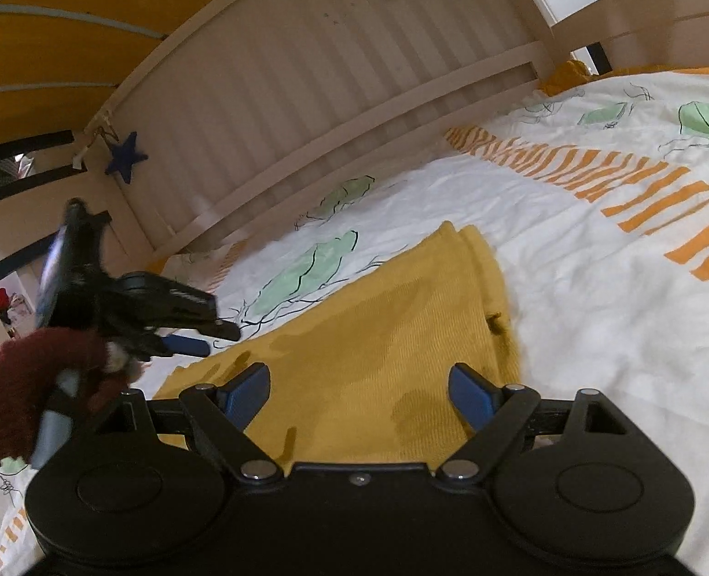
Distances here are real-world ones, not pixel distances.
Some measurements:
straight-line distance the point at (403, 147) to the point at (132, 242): 1.257 metres
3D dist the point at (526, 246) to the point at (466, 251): 0.049 metres
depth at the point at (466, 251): 0.255 metres
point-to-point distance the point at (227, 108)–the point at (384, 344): 1.334 metres
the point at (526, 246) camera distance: 0.238 metres
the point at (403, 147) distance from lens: 1.128 metres
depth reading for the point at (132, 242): 1.340 metres
